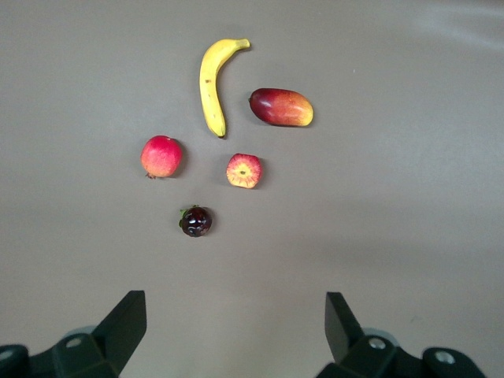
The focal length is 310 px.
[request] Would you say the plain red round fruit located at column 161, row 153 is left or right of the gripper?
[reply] Left
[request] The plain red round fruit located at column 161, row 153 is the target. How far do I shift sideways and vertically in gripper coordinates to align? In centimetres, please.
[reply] 16.1 cm to the left, 9.9 cm up
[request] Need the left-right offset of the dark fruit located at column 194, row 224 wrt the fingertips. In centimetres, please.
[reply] 10.6 cm to the left
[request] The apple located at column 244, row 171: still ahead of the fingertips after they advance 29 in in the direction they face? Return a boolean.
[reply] False
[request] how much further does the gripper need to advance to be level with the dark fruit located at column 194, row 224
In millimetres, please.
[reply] Approximately 427 mm
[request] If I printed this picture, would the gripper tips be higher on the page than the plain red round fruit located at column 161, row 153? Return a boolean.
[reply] False
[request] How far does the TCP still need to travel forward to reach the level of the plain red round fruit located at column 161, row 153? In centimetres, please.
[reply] Approximately 40.8 cm
